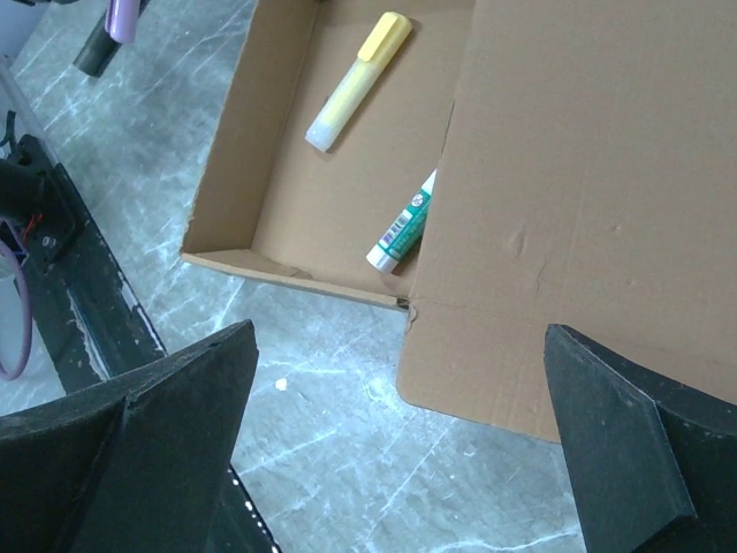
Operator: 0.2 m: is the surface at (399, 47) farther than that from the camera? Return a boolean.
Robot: true
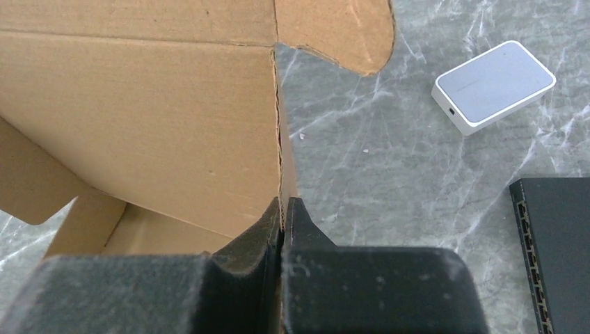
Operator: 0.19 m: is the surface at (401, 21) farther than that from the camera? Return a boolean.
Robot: true
